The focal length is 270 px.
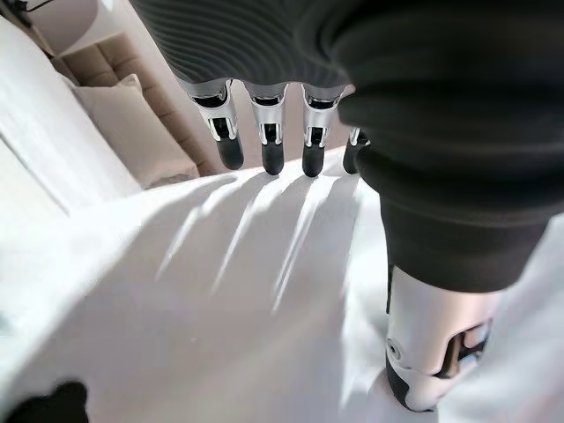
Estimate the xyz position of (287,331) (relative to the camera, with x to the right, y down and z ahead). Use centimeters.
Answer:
(0.0, 5.1, 13.1)

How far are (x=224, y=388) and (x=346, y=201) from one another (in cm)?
11.2

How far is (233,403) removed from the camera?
113mm

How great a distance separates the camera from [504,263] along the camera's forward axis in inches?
2.38

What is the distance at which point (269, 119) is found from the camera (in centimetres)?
15.0

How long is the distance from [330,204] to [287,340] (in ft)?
0.26

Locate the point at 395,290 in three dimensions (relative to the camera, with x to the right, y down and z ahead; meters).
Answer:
(0.032, 0.019, 0.081)

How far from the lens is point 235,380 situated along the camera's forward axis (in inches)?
4.67

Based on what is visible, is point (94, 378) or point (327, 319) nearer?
point (94, 378)

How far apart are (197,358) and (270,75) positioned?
0.388ft

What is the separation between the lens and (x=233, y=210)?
0.531 feet

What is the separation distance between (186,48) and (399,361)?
0.11 m

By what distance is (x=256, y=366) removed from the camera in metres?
0.12

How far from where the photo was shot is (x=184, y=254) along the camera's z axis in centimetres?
14.9

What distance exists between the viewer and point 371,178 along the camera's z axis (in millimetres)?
68

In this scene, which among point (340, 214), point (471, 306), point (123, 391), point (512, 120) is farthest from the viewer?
point (340, 214)

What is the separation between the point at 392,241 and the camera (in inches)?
2.90

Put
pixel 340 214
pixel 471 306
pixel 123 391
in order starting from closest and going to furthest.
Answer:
pixel 471 306
pixel 123 391
pixel 340 214

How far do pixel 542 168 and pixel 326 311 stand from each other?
0.10 metres

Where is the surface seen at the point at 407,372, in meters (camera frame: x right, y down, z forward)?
(0.037, 0.046, 0.085)

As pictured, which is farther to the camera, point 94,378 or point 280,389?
point 280,389

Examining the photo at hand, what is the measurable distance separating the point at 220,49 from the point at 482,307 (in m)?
0.10

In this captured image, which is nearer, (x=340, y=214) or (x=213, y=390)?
(x=213, y=390)
